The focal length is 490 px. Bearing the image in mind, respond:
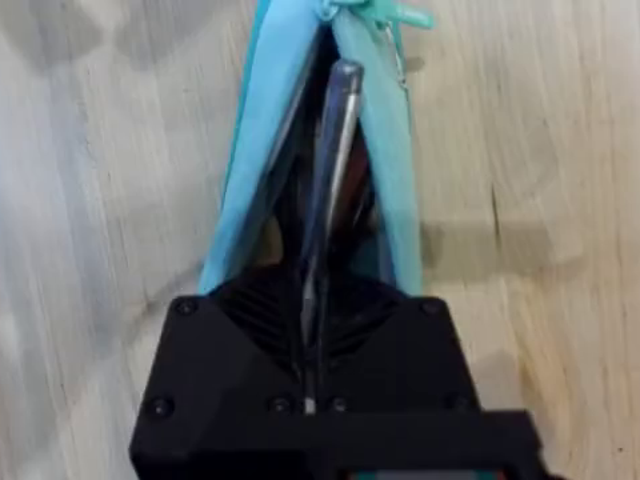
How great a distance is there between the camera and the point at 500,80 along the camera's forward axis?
0.28 meters

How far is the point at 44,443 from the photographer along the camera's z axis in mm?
298

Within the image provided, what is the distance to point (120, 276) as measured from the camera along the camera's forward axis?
28.9 cm

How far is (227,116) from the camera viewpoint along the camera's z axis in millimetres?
281

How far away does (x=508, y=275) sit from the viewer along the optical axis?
11.16 inches

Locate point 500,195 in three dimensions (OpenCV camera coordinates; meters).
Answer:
(0.103, -0.026, 0.280)

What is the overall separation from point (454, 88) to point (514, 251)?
9.9cm

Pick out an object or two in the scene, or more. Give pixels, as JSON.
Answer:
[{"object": "pouch", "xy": [260, 147]}, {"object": "dark pen", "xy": [327, 174]}]

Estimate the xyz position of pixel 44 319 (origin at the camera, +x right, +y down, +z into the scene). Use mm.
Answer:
(-168, 48, 292)

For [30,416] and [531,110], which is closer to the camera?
[531,110]

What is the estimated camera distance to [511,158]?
0.28 metres

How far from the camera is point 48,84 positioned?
0.927 feet

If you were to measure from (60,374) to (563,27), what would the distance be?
35.6 centimetres

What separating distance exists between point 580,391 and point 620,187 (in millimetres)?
119

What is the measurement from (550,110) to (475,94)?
0.04 meters

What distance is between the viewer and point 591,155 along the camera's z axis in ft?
0.91
